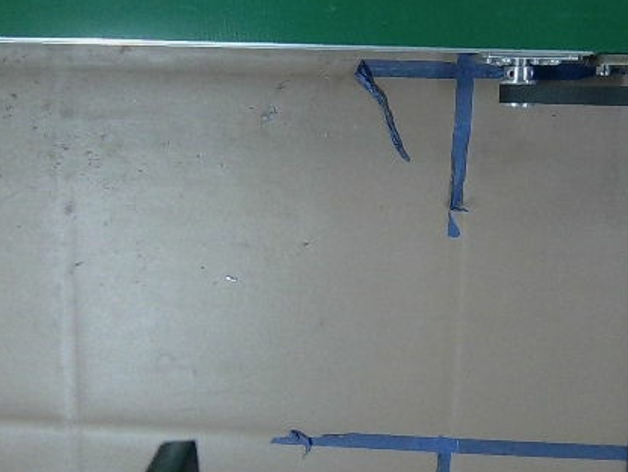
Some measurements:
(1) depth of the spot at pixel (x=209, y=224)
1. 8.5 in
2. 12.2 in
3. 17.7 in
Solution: 3. 17.7 in
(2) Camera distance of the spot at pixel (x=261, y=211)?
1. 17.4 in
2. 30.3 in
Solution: 1. 17.4 in
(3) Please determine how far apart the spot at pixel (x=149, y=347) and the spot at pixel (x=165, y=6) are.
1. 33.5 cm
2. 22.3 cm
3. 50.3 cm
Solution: 2. 22.3 cm
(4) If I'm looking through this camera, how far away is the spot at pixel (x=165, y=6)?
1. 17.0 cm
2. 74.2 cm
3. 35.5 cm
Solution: 3. 35.5 cm
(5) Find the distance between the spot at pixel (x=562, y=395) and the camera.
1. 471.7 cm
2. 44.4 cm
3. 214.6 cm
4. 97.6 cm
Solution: 2. 44.4 cm
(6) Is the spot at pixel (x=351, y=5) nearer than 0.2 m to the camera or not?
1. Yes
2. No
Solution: 2. No
